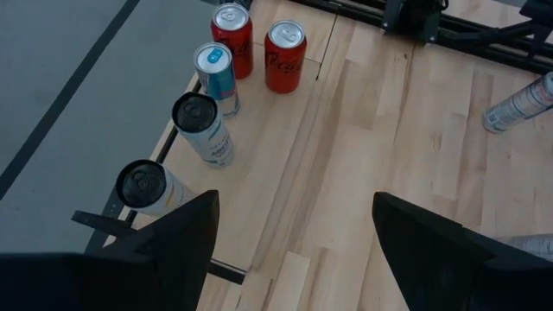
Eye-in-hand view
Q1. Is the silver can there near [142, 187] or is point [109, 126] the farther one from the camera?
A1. point [109, 126]

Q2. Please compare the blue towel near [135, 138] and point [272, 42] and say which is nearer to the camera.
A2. The camera can't see the blue towel from here.

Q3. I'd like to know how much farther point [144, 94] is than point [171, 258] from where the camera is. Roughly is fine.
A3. roughly 142 cm

